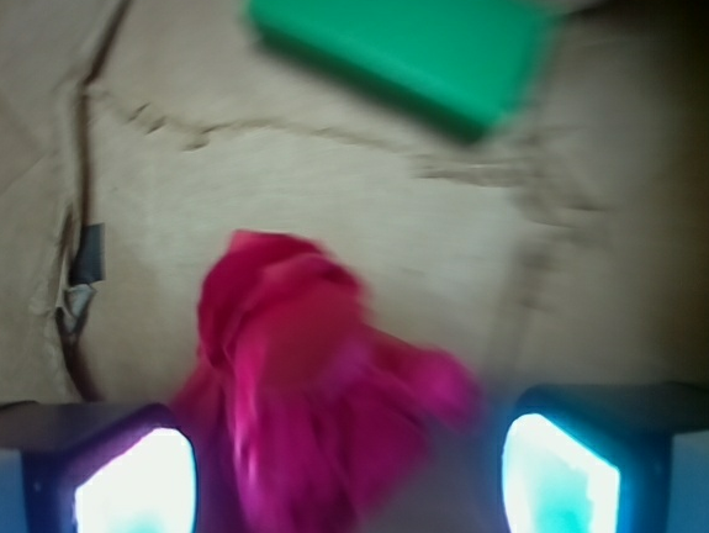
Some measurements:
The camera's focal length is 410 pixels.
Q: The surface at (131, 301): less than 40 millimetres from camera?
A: no
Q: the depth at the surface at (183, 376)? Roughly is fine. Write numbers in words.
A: ninety-three millimetres
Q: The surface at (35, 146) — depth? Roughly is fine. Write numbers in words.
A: ninety millimetres
